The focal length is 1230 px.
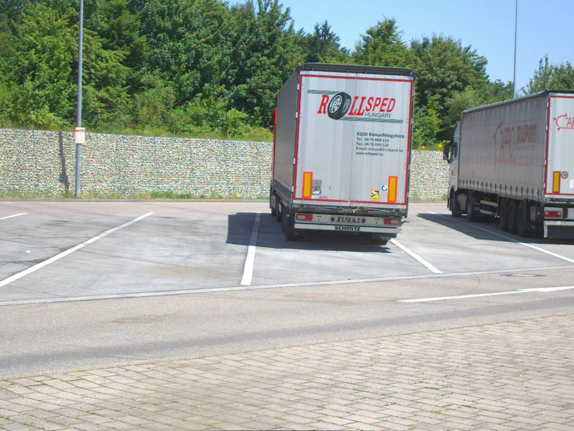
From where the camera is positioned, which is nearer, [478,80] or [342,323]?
[342,323]

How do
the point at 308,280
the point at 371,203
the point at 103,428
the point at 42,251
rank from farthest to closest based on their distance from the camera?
the point at 371,203 > the point at 42,251 > the point at 308,280 > the point at 103,428

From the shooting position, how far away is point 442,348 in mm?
10760

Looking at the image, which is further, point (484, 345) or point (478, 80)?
point (478, 80)

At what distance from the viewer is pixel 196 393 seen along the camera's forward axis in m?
8.18

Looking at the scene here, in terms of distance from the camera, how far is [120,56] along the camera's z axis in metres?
53.4

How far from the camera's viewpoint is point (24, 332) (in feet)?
40.2

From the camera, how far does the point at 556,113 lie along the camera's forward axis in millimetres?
32137

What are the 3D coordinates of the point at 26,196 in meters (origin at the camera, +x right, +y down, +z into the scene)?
(-9.59, -0.70, 45.06)

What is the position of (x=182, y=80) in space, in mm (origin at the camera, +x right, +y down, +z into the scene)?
(-4672, -5995, 55105)

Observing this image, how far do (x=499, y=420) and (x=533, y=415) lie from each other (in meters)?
0.26

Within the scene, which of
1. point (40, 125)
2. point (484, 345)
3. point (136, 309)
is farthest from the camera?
point (40, 125)

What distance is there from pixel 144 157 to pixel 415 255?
26.3 m

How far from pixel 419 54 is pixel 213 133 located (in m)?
18.8

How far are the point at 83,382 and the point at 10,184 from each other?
127 feet

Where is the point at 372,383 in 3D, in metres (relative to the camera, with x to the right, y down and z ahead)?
(0.61, 1.19, 8.80)

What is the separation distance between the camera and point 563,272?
23269 millimetres

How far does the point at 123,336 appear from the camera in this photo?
1217 cm

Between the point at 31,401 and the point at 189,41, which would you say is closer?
the point at 31,401

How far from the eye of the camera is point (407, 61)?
6959 cm

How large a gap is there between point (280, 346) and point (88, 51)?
41757mm

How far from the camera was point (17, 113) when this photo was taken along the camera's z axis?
48799mm

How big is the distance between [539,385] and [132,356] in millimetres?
3547
